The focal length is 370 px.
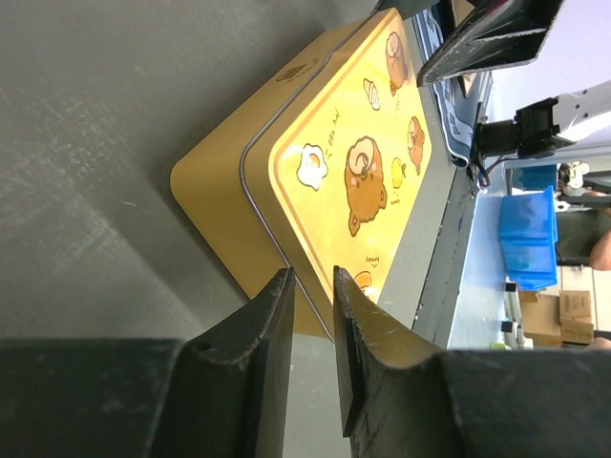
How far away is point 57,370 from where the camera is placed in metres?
0.033

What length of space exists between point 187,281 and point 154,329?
2.5 centimetres

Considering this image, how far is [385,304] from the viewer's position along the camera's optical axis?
13.71 inches

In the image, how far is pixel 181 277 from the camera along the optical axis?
0.537ft

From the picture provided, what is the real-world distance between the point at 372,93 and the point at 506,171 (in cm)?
97.3

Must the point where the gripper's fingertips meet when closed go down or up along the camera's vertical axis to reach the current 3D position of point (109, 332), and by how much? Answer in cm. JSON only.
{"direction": "down", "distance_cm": 1.9}

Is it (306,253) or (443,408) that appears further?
(306,253)

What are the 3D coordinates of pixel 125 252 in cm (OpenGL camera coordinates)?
(-7.1, -0.9, -14.3)

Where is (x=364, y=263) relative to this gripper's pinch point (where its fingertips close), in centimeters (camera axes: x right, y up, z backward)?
(2.6, 0.2, -4.0)

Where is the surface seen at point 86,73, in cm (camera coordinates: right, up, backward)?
(-8.0, 5.5, -13.1)

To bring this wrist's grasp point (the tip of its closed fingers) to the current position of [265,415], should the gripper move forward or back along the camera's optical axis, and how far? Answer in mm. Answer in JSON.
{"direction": "back", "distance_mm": 79}

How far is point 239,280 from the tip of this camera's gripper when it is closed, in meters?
0.049

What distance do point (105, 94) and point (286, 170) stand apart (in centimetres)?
7.4

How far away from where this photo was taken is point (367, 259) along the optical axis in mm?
193

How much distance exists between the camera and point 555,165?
0.991 meters

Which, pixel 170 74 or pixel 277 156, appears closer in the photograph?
pixel 277 156

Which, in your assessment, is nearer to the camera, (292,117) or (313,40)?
(292,117)

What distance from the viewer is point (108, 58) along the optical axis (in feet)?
0.452

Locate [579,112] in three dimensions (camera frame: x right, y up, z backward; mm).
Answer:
(401, 175, -550)

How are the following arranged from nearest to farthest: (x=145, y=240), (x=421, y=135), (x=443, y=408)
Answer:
(x=443, y=408) → (x=145, y=240) → (x=421, y=135)

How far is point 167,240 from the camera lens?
0.158m

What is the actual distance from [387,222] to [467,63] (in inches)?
5.03

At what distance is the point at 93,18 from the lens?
133mm

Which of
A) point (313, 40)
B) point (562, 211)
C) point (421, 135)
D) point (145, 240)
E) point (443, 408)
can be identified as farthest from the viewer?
point (562, 211)

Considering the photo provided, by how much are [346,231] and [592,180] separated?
1.654 meters

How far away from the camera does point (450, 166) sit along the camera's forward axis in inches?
22.01

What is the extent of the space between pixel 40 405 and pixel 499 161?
0.772 metres
